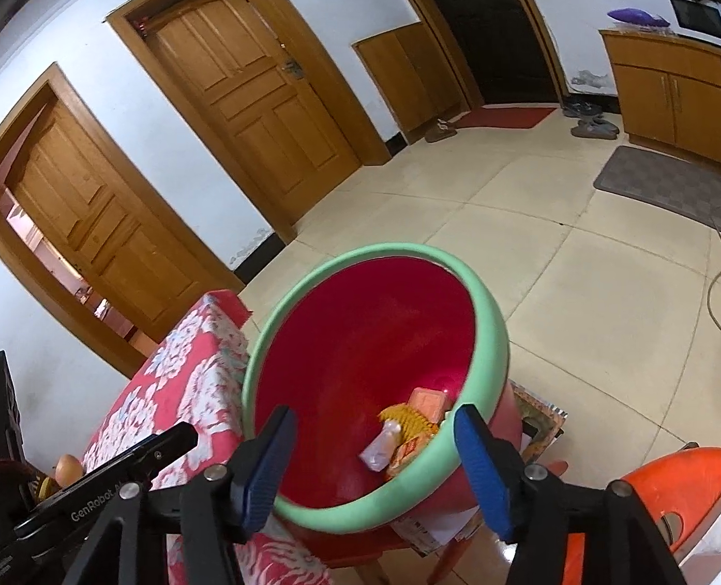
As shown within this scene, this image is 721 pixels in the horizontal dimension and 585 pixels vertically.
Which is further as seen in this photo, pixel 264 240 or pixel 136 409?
pixel 264 240

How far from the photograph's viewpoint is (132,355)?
1666 mm

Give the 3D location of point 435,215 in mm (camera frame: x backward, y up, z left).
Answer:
(-1326, 337, -319)

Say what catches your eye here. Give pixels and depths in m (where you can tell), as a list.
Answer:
- orange-yellow wrapper (409, 426): 0.370 m
- orange plastic chair (683, 477)
- pale crumpled wrapper (380, 449): 0.364 m
- grey mat (683, 188)
- red stool (373, 544): 0.269 m
- small orange packet (428, 403): 0.386 m

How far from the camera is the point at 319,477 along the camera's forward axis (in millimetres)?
284

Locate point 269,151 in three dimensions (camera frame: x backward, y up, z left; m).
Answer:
(-1.911, 0.948, 0.605)

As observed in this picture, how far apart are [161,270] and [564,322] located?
215.8cm

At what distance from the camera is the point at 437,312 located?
1.039ft

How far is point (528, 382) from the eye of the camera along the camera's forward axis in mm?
639

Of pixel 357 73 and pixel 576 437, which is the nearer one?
pixel 576 437

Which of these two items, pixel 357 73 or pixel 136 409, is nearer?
pixel 136 409

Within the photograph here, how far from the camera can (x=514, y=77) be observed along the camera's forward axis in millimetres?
1783

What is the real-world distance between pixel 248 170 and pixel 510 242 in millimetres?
1525

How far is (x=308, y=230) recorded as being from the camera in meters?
1.93

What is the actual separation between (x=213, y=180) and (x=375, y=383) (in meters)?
1.65

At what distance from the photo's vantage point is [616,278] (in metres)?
0.67

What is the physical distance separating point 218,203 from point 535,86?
2.29 meters

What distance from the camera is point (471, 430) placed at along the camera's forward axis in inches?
3.78
